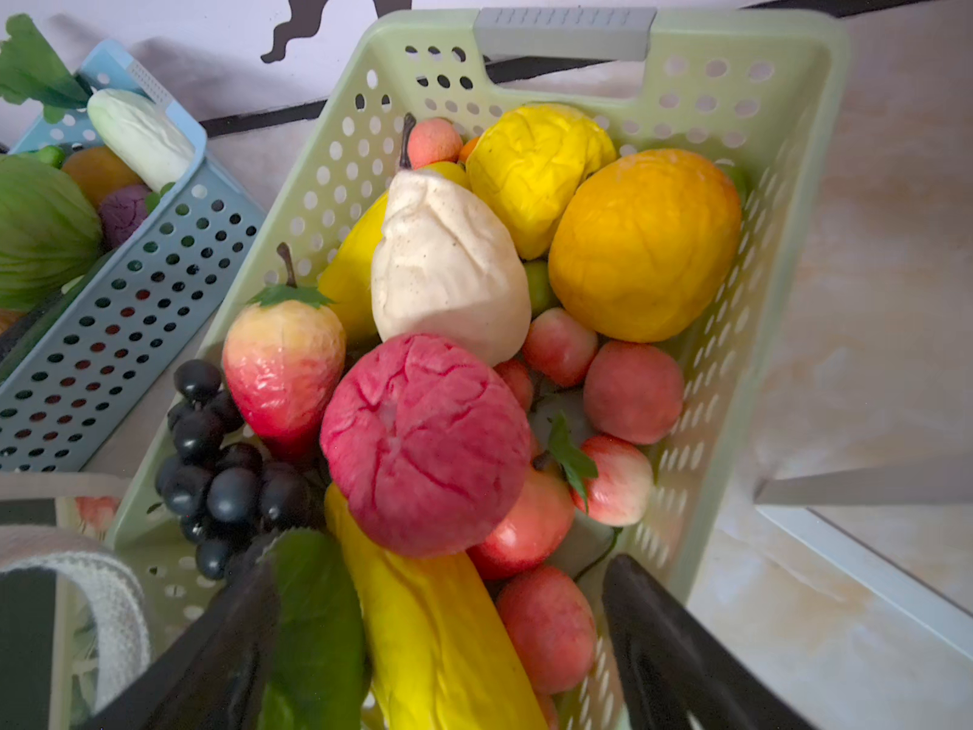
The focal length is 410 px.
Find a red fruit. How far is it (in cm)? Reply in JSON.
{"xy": [633, 391], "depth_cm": 16.6}
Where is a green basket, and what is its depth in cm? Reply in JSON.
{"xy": [738, 97], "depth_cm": 16.5}
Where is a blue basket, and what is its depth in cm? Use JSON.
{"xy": [65, 399], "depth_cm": 28.0}
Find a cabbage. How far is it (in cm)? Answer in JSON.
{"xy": [13, 232], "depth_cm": 26.1}
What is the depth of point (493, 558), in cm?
16.2
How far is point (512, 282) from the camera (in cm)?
16.2
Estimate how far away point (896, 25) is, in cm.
21.0
